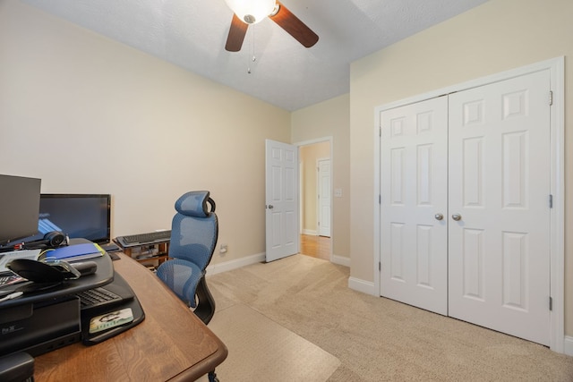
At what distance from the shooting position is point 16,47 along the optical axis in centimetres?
183

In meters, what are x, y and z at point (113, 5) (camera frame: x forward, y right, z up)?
(1.87, -1.45, 1.56)

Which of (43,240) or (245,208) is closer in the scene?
(43,240)

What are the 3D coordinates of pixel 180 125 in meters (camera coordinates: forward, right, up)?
(2.79, -1.33, 0.82)

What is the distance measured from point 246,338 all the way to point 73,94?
2676 millimetres

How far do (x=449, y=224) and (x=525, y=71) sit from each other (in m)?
1.31

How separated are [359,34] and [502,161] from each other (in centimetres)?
169

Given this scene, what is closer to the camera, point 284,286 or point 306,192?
point 284,286

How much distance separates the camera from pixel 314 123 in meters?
3.92

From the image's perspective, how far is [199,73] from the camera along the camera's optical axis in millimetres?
2910

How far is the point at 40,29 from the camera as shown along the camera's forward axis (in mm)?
1925

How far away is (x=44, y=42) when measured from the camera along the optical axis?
1.94 meters

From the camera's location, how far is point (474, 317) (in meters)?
1.90

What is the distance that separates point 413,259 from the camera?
7.30 feet

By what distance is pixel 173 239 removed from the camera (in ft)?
4.65

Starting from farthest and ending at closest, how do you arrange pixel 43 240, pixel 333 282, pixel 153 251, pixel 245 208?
pixel 245 208 → pixel 333 282 → pixel 153 251 → pixel 43 240

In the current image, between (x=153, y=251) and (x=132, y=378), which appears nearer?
(x=132, y=378)

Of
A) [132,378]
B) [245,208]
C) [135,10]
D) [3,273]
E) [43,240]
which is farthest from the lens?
[245,208]

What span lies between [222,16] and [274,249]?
309cm

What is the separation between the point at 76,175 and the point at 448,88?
3.55 metres

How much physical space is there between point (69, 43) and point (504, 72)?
3.77 metres

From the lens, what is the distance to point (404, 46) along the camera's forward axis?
226 centimetres

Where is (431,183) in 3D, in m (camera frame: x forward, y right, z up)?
(2.12, 1.39, 0.07)
